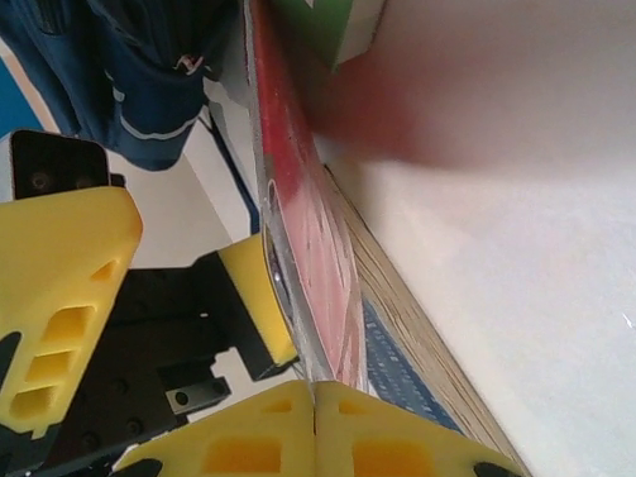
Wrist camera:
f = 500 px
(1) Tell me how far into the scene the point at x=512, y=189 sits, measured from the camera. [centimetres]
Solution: 13.3 cm
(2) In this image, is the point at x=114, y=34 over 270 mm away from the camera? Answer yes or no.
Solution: no
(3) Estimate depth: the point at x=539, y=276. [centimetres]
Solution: 14.2 cm
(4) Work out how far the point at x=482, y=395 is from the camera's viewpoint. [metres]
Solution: 0.215 m
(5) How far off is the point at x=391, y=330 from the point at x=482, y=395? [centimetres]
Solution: 4.8 cm
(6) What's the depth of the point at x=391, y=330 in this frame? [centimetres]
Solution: 23.7 cm
